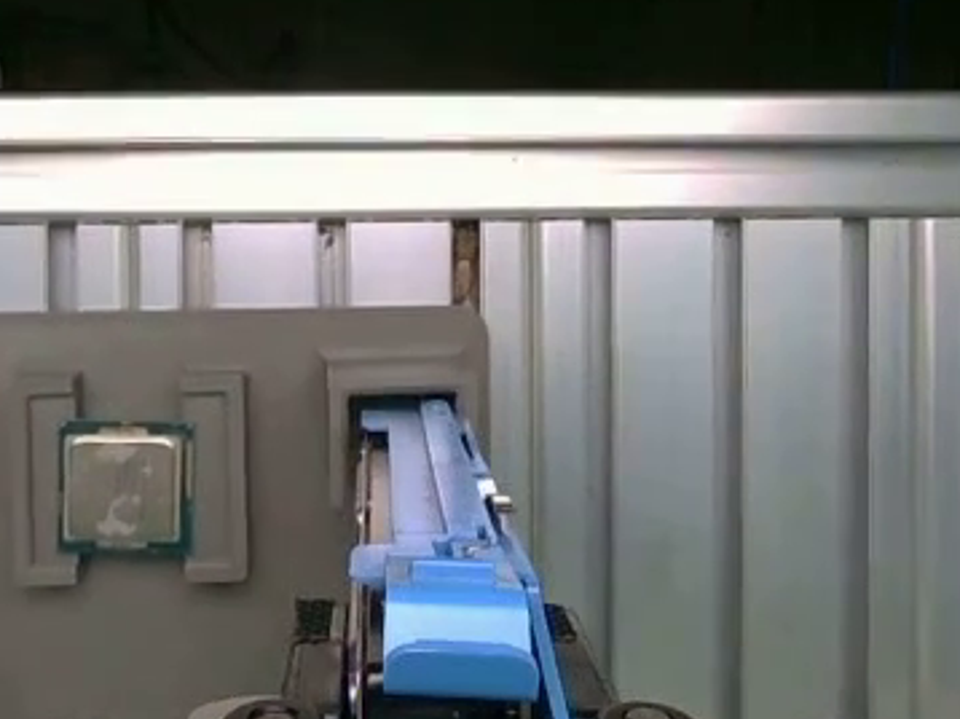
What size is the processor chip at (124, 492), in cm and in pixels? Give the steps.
True size ≈ 3.5 cm
Endpoints: (124, 425), (124, 551)
Size in the image = 551 − 425 = 126 px
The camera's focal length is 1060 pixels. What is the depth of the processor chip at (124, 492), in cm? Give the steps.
Distance = focal length × true size ÷ size in the image = 1060 × 3.5 ÷ 126 = 29.4 cm
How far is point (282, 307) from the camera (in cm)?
30.9
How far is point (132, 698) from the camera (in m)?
0.304
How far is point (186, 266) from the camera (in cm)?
31.5
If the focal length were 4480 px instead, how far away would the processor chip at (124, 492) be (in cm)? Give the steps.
Distance = focal length × true size ÷ size in the image = 4480 × 3.5 ÷ 126 = 124.4 cm
